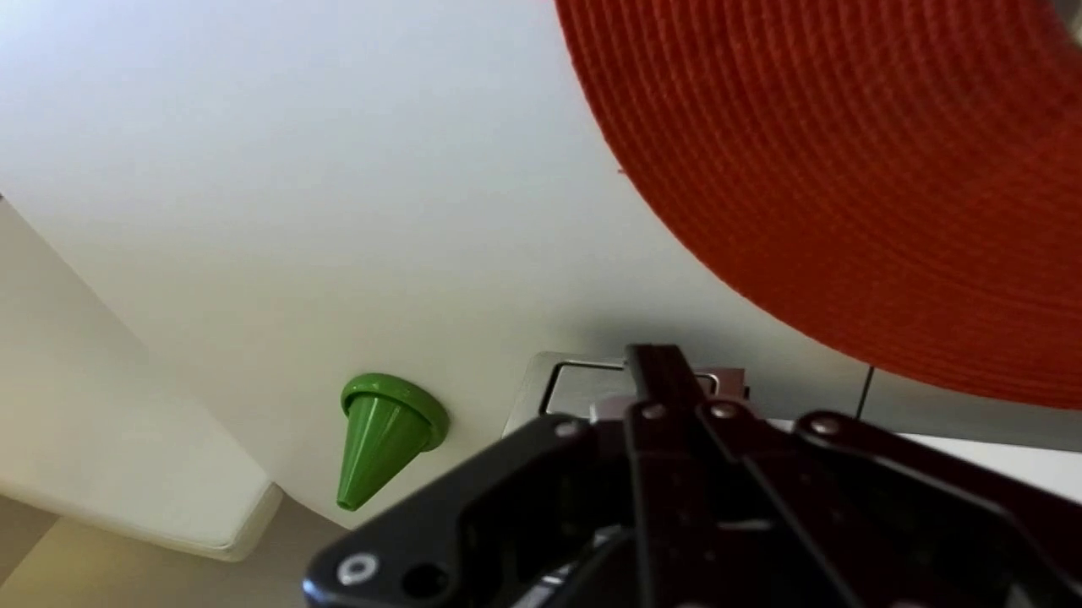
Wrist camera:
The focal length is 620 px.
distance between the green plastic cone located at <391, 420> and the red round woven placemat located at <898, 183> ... 284 millimeters
